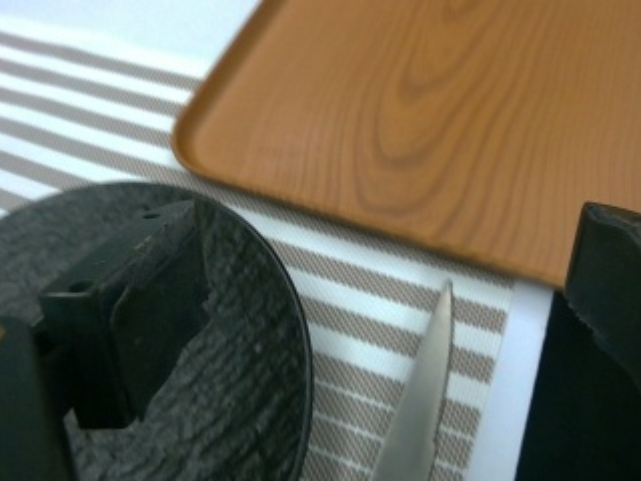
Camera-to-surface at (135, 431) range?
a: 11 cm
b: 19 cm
b: 19 cm
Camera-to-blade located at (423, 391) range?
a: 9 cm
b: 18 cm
b: 18 cm
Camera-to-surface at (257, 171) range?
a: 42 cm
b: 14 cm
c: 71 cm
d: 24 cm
d: 24 cm
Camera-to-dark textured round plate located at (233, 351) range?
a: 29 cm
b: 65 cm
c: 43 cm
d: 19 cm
d: 19 cm
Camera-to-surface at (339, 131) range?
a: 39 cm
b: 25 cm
b: 25 cm
